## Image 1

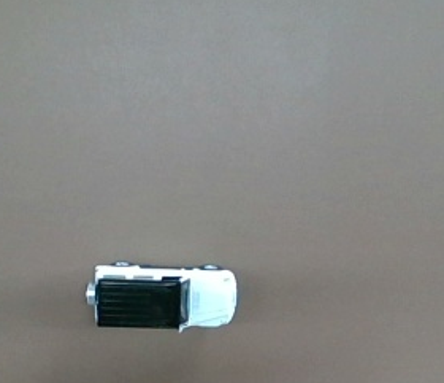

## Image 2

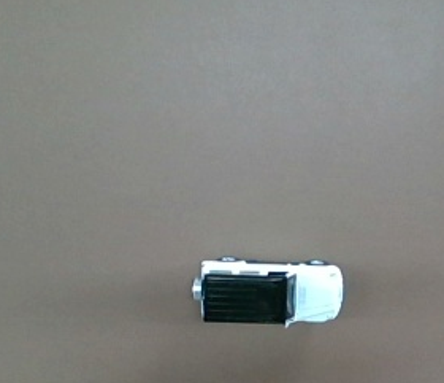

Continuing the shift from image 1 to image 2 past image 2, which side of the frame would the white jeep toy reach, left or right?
Right.
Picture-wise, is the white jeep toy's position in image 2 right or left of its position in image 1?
Right.
